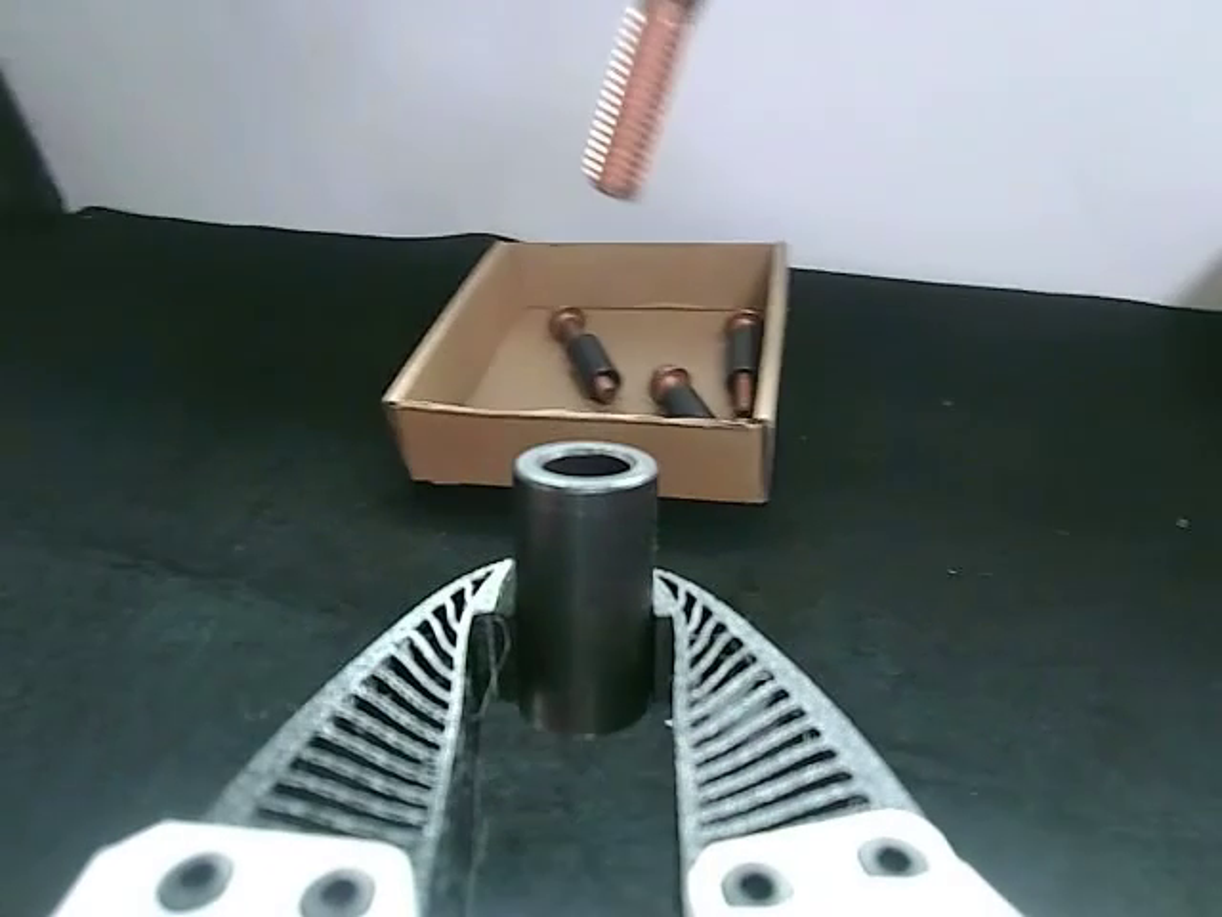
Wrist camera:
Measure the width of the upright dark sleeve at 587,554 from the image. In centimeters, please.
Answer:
1.9 centimeters.
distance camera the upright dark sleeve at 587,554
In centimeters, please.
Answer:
11.6 centimeters.
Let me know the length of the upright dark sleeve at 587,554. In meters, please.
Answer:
0.042 meters.
